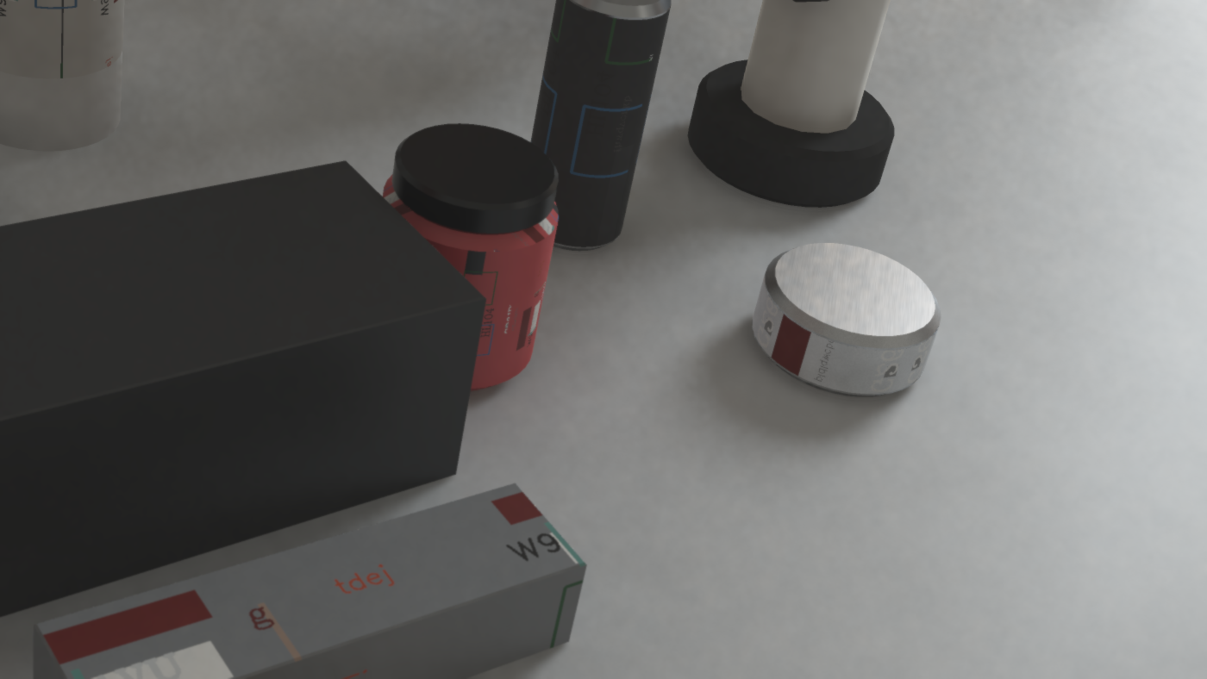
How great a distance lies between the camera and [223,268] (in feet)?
2.25

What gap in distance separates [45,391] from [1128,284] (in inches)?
23.58

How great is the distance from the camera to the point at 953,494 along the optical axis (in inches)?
31.61

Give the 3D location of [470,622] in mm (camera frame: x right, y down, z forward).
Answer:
(-47, 99, 642)

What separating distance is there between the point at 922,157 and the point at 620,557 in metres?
0.42

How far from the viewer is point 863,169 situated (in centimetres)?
98.3

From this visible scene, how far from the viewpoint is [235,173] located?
912 millimetres

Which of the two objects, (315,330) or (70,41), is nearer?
(315,330)

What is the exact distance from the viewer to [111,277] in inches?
26.30

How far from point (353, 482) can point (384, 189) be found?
0.436 ft

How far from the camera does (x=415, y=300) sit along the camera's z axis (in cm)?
69.1

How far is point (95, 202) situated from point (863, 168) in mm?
398

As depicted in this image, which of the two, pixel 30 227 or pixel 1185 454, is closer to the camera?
pixel 30 227

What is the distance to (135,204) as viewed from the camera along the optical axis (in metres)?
0.71

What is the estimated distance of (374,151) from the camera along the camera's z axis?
95.4 centimetres

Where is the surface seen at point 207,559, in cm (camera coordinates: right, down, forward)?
(-14.8, 8.2, 68.7)

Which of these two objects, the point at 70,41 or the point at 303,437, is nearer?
the point at 303,437
